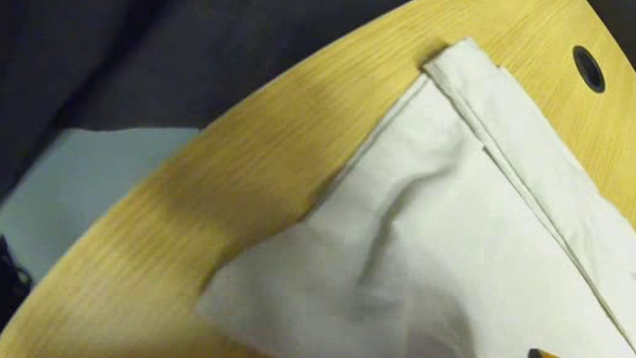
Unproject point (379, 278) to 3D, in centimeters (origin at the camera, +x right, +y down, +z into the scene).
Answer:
(2.6, 5.0, 17.0)

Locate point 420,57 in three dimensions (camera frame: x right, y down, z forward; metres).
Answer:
(0.059, -0.085, 0.227)

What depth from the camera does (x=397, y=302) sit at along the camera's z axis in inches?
6.63

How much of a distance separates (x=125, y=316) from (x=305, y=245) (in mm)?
82

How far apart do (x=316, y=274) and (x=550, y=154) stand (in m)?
0.196

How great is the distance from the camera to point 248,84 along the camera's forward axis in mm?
574

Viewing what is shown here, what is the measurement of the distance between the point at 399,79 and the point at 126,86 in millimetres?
574

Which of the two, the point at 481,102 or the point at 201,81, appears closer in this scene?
the point at 481,102

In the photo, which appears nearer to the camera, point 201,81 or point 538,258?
point 538,258

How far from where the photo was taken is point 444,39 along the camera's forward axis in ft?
0.795

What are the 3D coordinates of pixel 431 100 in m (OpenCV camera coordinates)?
(0.063, -0.051, 0.215)

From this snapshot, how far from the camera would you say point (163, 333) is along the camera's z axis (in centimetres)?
13.3

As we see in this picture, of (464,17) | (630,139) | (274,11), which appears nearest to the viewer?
(464,17)

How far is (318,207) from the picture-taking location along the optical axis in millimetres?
173

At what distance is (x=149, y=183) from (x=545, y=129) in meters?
0.259

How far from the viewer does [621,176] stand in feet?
0.970

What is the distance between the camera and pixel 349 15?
0.430 meters

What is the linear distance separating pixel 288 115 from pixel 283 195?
4.2 cm

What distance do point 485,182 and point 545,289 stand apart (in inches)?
3.56

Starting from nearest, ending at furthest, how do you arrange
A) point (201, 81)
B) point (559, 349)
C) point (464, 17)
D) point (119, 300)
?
1. point (119, 300)
2. point (559, 349)
3. point (464, 17)
4. point (201, 81)

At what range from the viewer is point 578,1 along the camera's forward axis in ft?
1.218

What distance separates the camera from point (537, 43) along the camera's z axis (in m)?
0.293

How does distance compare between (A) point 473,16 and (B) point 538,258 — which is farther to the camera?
(A) point 473,16
